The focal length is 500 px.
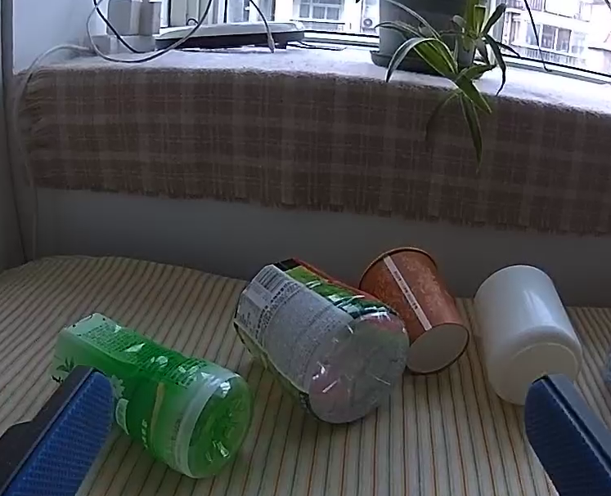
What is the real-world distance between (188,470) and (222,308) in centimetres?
19.9

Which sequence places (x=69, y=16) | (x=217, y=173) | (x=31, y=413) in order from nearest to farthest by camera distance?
(x=31, y=413) → (x=217, y=173) → (x=69, y=16)

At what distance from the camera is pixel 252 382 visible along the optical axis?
341mm

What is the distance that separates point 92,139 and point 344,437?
371 mm

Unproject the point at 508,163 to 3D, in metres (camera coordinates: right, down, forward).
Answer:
(0.191, -0.079, 0.445)

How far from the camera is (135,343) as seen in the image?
0.921 ft

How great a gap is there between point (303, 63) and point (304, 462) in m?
0.375

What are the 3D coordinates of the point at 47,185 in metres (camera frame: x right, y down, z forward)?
(-0.279, -0.067, 0.493)

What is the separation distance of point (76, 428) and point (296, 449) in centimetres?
21.8

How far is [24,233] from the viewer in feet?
1.706

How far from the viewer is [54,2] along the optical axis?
49.4 centimetres

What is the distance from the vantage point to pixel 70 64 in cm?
47.2

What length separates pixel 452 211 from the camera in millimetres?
470

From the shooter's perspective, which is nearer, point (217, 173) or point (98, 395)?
point (98, 395)

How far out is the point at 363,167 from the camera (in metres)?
0.462

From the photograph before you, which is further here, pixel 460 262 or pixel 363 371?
pixel 460 262

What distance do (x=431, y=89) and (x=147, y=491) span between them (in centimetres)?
38.6

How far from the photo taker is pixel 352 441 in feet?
0.970

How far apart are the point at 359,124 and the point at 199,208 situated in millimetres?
176

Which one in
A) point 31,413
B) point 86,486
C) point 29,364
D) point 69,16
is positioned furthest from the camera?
point 69,16

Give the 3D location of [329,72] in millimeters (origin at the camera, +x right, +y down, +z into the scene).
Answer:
(21, -159, 436)

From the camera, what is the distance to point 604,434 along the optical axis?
0.252 ft

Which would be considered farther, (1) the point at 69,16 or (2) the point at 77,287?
(1) the point at 69,16
